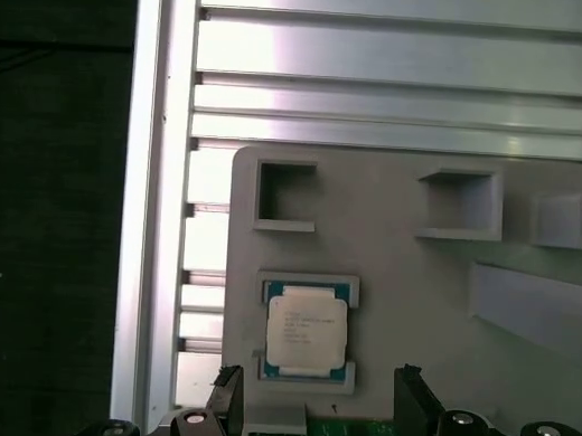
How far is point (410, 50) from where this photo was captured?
26.5 centimetres

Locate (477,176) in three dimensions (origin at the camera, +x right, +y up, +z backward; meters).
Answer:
(0.095, 0.022, -0.226)

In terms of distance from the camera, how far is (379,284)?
25.8cm

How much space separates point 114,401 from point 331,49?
0.25 metres

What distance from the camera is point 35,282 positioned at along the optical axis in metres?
1.10

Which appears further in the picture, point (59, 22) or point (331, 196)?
point (59, 22)

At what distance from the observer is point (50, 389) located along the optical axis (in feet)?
3.60

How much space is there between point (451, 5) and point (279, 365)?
0.772ft

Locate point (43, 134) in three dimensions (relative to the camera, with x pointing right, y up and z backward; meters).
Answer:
(-0.623, 0.210, -1.102)

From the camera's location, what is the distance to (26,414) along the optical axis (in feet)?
3.60

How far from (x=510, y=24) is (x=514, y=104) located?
49mm

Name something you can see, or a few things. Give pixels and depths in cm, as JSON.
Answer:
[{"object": "cpu", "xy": [308, 331], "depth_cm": 24.2}]

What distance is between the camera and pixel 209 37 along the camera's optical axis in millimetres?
265

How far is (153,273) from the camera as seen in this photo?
266 mm

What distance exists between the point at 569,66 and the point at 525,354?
17.6cm

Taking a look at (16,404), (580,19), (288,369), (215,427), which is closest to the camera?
(215,427)

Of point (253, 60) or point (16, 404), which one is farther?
point (16, 404)

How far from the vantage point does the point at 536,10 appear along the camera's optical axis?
0.869 ft
